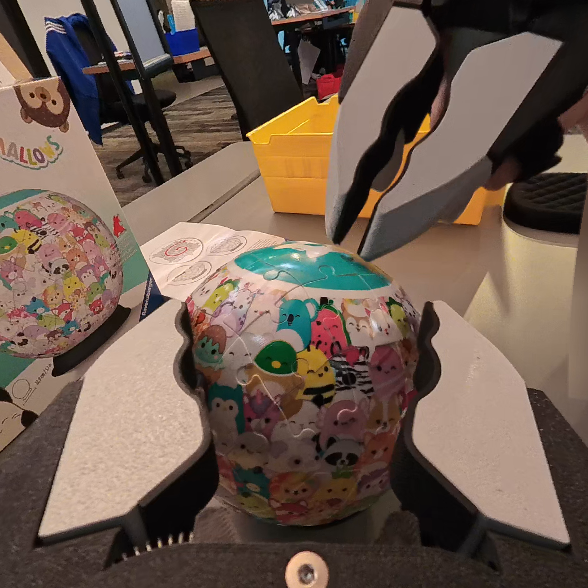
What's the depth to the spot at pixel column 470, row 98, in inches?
Depth: 5.2 in.

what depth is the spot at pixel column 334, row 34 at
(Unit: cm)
Maybe 489.0 cm.

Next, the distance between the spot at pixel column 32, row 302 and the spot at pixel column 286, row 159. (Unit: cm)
About 30.8 cm apart.

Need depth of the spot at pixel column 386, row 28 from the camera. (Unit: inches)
Its depth is about 6.0 in.

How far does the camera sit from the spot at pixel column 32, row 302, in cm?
The depth is 26.2 cm.

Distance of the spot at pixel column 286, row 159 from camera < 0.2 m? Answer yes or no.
no

